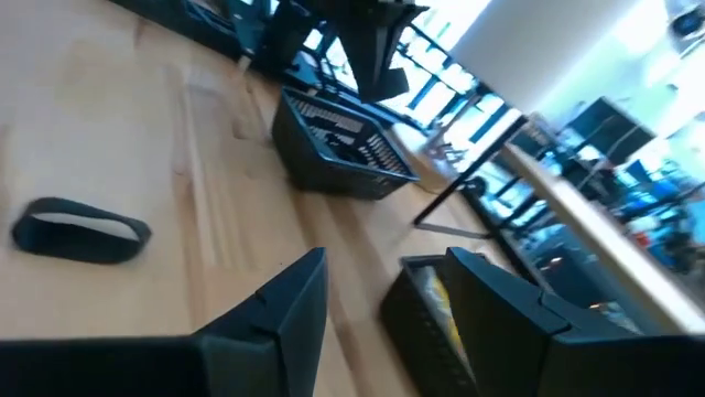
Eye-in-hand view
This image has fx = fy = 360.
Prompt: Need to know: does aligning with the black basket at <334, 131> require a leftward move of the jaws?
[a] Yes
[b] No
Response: a

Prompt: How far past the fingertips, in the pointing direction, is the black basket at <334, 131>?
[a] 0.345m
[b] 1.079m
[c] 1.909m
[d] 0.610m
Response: a

